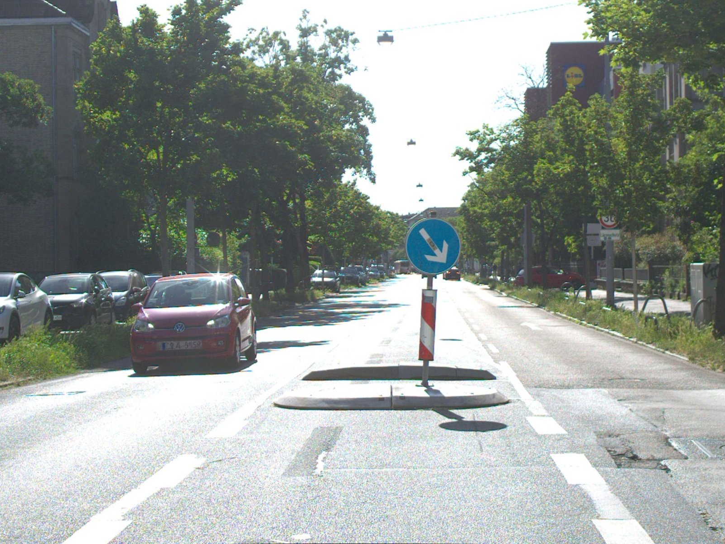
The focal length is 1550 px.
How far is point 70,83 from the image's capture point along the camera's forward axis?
7264 centimetres

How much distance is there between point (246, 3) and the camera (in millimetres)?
39579

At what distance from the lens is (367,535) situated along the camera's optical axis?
8525mm

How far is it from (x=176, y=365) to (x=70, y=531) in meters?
15.2

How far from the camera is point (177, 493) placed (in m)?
10.3

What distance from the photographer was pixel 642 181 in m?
37.3

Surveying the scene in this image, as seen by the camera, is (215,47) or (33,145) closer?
(215,47)

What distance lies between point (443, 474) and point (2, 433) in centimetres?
515

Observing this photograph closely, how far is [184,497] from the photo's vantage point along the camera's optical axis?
33.3ft

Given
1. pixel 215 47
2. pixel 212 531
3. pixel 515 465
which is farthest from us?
pixel 215 47

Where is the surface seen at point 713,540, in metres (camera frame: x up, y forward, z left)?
(-1.42, 8.31, -1.87)

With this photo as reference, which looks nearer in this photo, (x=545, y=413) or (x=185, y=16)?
(x=545, y=413)

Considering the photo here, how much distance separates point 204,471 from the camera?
37.4 feet

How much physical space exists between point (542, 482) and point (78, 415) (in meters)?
6.86

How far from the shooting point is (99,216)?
75.8 meters

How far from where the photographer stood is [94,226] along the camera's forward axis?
75573mm

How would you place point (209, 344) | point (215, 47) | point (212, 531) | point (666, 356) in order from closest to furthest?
point (212, 531) < point (209, 344) < point (666, 356) < point (215, 47)

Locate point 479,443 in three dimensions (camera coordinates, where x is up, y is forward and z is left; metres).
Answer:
(-1.39, 12.74, -0.95)

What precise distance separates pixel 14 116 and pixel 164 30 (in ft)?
122

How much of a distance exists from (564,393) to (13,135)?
46.3 metres

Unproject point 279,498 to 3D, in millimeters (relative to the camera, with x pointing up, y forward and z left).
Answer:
(-1447, 9983, 533)

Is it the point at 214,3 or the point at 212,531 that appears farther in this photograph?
the point at 214,3

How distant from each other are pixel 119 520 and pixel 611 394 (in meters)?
9.99
